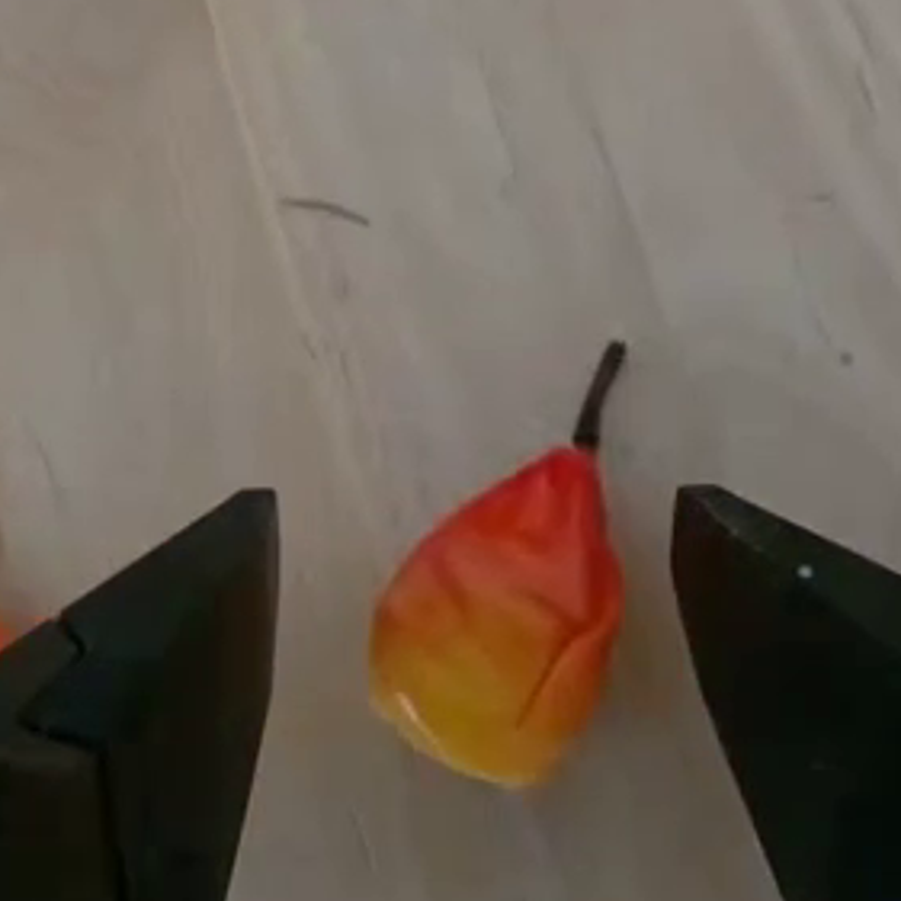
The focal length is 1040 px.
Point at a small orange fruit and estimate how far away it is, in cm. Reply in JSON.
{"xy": [498, 614], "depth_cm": 10.6}
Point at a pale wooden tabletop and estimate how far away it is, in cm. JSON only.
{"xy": [626, 91], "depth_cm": 13.6}
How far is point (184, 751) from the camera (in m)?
0.072
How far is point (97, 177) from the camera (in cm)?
15.0
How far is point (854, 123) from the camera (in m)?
0.128
